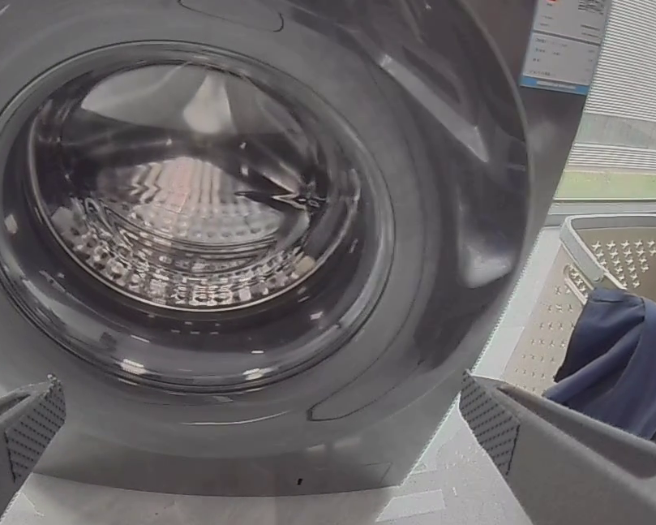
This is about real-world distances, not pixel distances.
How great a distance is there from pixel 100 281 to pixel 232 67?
0.927 ft

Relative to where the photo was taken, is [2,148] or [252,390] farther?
[252,390]

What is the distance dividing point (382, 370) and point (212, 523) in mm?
399

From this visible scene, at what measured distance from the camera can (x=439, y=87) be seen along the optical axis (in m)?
0.216

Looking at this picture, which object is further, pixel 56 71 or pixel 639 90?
pixel 639 90

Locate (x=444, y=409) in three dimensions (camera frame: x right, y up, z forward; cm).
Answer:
(13.8, -17.3, 49.7)

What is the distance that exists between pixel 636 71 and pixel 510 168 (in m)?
1.424

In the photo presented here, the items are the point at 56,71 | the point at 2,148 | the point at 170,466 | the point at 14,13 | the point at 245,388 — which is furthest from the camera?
the point at 170,466

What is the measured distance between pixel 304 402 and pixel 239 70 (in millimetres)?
284

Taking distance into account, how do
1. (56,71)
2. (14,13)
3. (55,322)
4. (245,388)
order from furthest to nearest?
(245,388)
(55,322)
(56,71)
(14,13)

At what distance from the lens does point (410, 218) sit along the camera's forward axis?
278 mm

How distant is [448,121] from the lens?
9.04 inches

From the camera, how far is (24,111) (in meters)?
0.208

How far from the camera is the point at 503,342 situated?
0.931m

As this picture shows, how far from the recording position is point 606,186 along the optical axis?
4.748ft

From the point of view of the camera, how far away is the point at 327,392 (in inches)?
14.60

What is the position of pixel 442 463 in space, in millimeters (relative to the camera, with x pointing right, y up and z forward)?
(192, -333, 686)

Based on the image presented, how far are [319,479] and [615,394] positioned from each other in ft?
1.304

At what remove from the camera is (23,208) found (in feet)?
0.927

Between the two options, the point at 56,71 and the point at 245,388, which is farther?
the point at 245,388

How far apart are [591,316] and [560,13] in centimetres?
44.3

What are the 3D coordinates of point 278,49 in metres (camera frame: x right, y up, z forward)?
(-0.023, 0.109, 0.199)

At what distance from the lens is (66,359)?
1.093 ft
